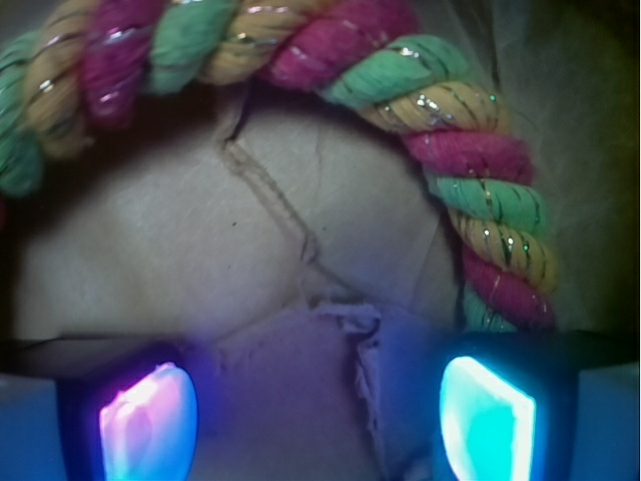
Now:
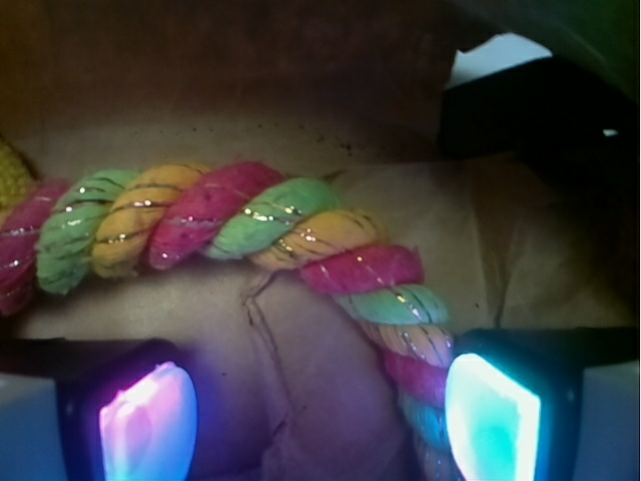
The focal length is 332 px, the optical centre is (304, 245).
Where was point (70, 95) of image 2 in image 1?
out of view
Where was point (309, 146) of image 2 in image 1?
out of view
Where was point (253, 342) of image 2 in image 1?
[251, 184]
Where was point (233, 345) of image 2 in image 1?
[232, 195]
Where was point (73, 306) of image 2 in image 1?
[55, 221]
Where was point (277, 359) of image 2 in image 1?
[283, 192]
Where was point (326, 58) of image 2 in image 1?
out of view
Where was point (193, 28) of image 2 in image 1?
out of view
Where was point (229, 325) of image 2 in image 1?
[219, 176]
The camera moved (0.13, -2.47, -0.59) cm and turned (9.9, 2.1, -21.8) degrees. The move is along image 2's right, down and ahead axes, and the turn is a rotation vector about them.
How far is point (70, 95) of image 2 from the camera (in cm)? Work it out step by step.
Same point in image 1: out of view, so can't triangulate
Depth by eye ≈ 6.8 cm
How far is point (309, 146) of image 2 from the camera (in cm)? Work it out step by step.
Same point in image 1: out of view, so can't triangulate
Depth by eye ≈ 7.7 cm
